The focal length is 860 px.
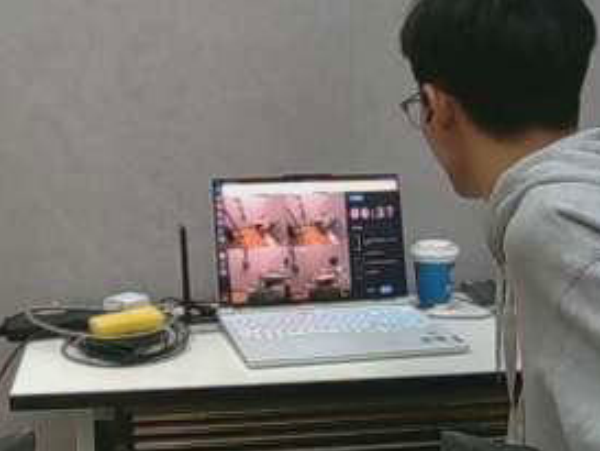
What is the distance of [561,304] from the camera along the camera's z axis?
753mm

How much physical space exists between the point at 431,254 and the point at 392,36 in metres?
0.428

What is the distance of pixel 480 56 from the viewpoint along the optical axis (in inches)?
35.23

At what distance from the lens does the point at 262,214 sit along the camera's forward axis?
150.8 centimetres

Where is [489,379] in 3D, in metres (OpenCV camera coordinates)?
(0.269, 0.222, 1.271)

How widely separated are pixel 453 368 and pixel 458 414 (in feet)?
0.255

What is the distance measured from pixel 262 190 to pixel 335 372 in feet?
1.301

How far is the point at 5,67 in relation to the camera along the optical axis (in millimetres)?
1560

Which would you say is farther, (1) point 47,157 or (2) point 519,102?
(1) point 47,157

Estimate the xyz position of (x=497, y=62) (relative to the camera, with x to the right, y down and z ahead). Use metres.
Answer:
(0.195, -0.162, 0.892)

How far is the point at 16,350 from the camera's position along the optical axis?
1.612 meters

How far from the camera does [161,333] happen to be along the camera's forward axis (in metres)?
1.366

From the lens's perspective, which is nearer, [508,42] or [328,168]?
[508,42]

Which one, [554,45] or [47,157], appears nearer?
[554,45]

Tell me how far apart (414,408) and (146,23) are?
84.8cm

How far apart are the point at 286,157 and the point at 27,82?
51.3 cm

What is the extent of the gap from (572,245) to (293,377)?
1.859 feet

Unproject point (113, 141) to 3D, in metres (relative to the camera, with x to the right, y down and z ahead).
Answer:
(-0.355, -0.159, 1.620)

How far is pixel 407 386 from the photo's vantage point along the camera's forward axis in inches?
48.91

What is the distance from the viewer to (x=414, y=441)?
4.220 ft

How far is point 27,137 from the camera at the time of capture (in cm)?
158.5
